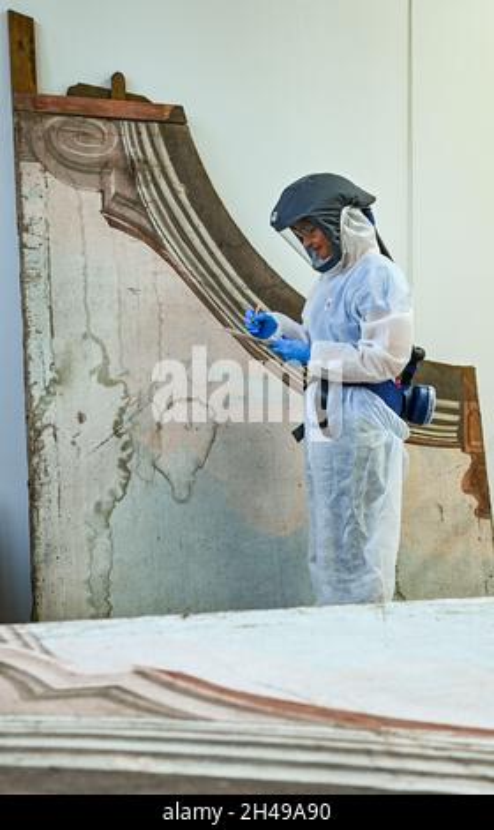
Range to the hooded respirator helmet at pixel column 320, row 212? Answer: I'd estimate 365.6 cm.
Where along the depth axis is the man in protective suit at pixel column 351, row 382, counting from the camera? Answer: Close to 364.3 cm.
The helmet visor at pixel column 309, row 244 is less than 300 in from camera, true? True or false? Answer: True.
